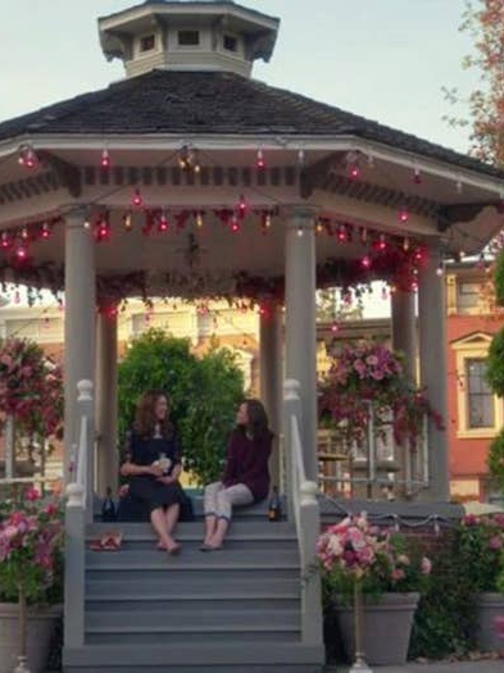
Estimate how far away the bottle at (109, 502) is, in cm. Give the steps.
Endpoints: (109, 487), (107, 522)
Real size ≈ 34.3 cm
Size in pixels = sqrt((109 - 107)^2 + (522 - 487)^2) = 35 px
Focal length ≈ 1450 px
Distance = focal length * real size / size in pixels = 1450 * 34.3 / 35 = 1421.0 cm
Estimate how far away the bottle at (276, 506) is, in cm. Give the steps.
Endpoints: (275, 487), (275, 521)
Real size ≈ 32.5 cm
Size in pixels = 521 - 487 = 34 px
Distance = focal length * real size / size in pixels = 1450 * 32.5 / 34 = 1386.0 cm
